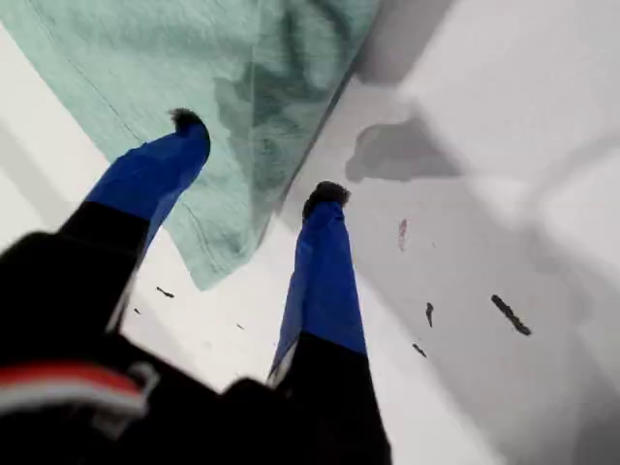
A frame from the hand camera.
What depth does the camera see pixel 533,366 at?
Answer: Depth: 162 mm.
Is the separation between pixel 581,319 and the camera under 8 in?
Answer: Yep.
